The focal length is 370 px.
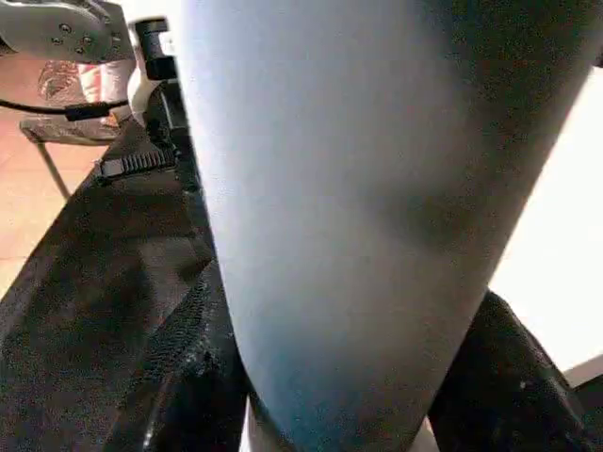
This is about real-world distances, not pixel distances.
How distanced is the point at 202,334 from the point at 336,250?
3.4 centimetres

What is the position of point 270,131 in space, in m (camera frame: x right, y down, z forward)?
(-0.004, -0.012, 0.044)

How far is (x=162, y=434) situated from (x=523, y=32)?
0.220 ft

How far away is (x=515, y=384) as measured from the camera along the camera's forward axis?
64 mm

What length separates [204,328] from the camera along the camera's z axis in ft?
0.23

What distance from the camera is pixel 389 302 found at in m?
0.05

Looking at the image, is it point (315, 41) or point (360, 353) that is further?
point (360, 353)

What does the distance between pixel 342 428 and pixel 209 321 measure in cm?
3.3

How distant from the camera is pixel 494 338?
0.07m

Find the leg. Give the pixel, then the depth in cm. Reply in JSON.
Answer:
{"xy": [338, 187], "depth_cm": 4.6}

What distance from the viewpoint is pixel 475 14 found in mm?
35

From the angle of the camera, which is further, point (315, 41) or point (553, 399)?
point (553, 399)

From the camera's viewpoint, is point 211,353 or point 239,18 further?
point 211,353

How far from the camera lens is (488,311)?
7.4cm

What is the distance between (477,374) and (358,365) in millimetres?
25

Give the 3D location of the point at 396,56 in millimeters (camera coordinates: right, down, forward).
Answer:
(10, -18, 38)

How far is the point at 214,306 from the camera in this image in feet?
0.25

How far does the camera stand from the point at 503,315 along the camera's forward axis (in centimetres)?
7.3
